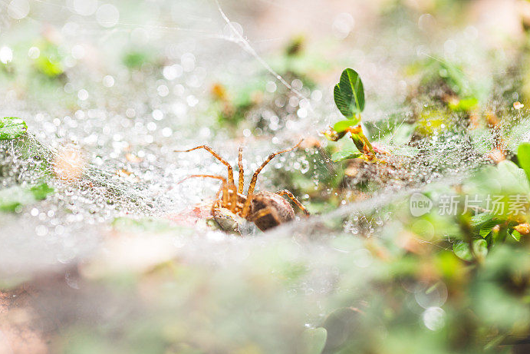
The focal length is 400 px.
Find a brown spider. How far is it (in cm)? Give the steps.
Pixel: (251, 200)
Endpoints: (176, 151), (307, 216)
Size in pixels = √((307 - 176)² + (216 - 151)²) = 146 px
Physical size ≈ 2.9 cm
Depth = focal length · physical size / size in pixels = 400 · 2.9 / 146 = 7.9 cm
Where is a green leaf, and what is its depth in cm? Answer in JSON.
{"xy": [14, 198], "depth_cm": 7.6}
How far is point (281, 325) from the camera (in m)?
0.077
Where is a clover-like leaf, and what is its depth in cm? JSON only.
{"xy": [350, 94], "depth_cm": 7.8}
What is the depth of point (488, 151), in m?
0.082
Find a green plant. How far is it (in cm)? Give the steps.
Pixel: (353, 118)
Endpoints: (346, 68), (354, 157)
Size in pixels = √((354 - 346)² + (157 - 68)²) = 89 px
Physical size ≈ 1.8 cm
Depth = focal length · physical size / size in pixels = 400 · 1.8 / 89 = 8.1 cm
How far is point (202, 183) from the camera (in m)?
0.092
